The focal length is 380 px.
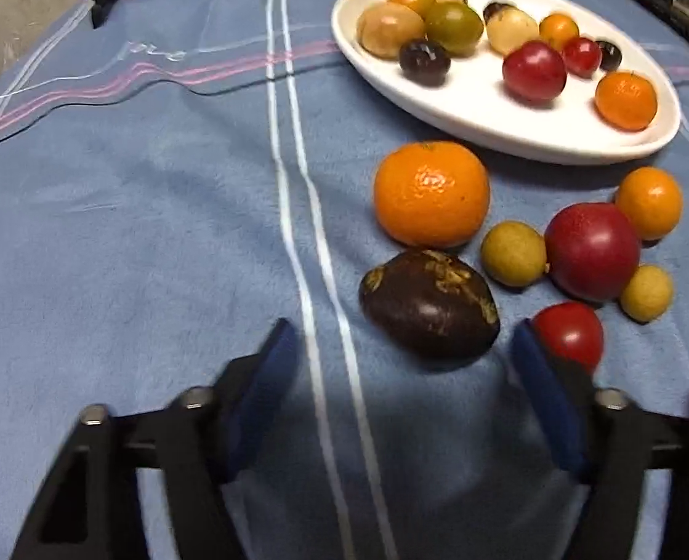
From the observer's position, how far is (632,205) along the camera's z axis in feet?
0.450

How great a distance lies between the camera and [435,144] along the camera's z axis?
137mm

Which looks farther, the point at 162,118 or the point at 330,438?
the point at 162,118

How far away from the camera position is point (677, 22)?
0.541 metres

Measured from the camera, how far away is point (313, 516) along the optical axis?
0.107 meters

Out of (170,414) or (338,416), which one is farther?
(338,416)

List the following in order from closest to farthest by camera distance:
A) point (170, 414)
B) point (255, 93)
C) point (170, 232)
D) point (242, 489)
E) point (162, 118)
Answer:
point (170, 414) → point (242, 489) → point (170, 232) → point (162, 118) → point (255, 93)

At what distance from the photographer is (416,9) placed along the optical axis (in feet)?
0.685

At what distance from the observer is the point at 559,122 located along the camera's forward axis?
186 mm

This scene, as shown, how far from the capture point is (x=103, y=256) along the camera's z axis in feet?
0.515

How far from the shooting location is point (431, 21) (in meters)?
0.201

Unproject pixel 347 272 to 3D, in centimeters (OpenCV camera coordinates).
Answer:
(0.1, -0.3, 14.1)

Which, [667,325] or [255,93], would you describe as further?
[255,93]

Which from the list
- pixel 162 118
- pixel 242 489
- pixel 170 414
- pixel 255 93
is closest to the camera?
pixel 170 414

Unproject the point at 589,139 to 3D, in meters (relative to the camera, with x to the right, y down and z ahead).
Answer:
(0.145, -0.081, 0.179)

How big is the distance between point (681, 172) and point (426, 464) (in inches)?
9.19

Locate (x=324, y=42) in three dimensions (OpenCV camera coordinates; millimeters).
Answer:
(-20, -167, 232)

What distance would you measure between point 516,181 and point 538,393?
4.70 inches

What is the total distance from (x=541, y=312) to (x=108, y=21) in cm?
52.5

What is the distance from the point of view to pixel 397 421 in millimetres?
121

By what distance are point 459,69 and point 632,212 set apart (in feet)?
0.474

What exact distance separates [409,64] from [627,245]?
154 millimetres

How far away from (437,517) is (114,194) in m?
0.205
